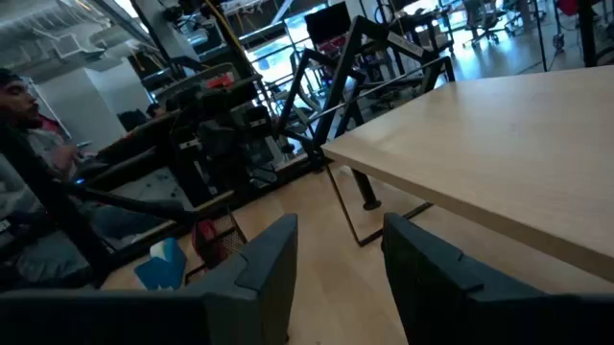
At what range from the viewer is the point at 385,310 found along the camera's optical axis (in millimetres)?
301

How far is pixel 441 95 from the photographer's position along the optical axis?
14.37 inches

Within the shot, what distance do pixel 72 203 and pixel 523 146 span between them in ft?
2.673

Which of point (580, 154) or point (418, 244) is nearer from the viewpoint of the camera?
point (418, 244)

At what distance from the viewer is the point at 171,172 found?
1069 millimetres

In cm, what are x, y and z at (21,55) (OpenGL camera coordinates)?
(-315.7, 130.5, -338.9)

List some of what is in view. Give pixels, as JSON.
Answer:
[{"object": "person", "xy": [29, 126]}]

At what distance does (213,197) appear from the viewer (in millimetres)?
871

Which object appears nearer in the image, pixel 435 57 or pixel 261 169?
pixel 435 57

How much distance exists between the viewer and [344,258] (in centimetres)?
40.1

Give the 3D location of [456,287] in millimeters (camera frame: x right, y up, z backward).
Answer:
(29, -22, -60)

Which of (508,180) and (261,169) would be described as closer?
(508,180)

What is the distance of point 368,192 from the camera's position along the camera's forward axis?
489 millimetres

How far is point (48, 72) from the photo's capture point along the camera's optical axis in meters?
3.490

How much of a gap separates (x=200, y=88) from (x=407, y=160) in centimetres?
48.6

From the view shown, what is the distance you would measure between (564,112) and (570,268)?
14.6 centimetres

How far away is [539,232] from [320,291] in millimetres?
272

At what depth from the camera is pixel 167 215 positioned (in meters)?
0.727
